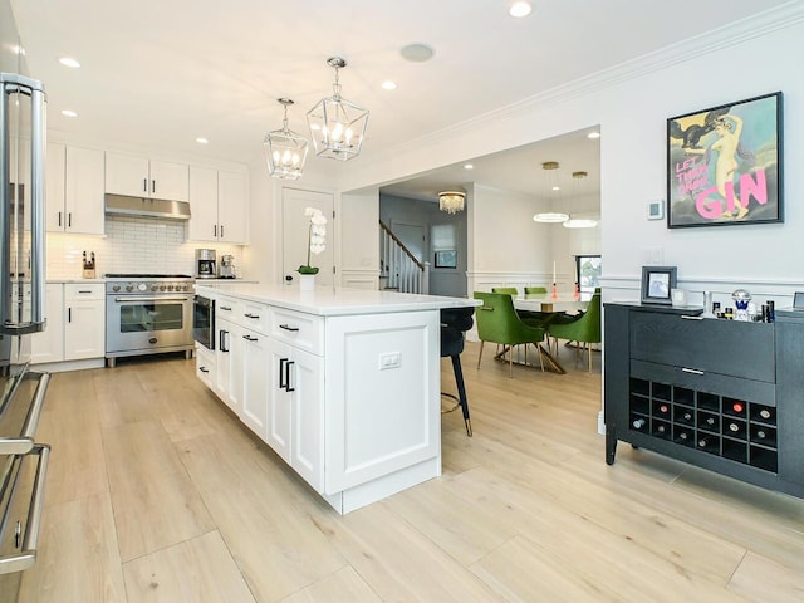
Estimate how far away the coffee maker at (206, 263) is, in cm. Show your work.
Endpoints: (206, 248), (206, 278)
Actual size ≈ 38.2 cm
Size in the image = 278 - 248 = 30 px
Focal length ≈ 430 px
Distance from the camera = focal length * actual size / size in the image = 430 * 38.2 / 30 = 547.5 cm
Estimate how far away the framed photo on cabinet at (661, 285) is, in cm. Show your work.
Endpoints: (658, 266), (659, 304)
Actual size ≈ 21.9 cm
Size in the image = sqrt((659 - 658)^2 + (304 - 266)^2) = 38 px
Distance from the camera = focal length * actual size / size in the image = 430 * 21.9 / 38 = 247.8 cm
